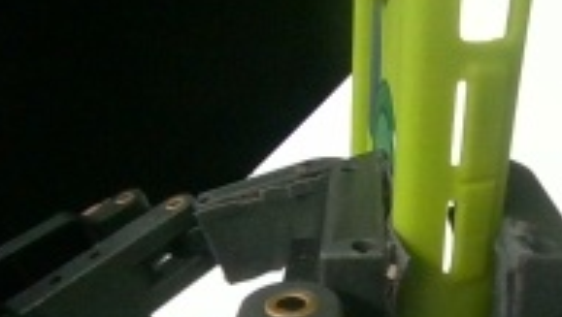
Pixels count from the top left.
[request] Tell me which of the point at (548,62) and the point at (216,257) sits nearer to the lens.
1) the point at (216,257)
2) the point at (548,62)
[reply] 1)
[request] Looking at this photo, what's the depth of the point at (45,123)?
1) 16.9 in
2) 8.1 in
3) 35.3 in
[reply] 3)
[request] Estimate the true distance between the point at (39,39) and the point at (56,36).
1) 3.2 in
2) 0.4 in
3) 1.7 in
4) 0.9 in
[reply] 4)
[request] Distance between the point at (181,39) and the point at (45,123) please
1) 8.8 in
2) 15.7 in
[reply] 1)
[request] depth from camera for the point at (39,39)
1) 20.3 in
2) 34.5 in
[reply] 2)
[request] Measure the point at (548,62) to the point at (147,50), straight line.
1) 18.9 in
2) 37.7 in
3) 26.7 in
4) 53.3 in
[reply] 3)
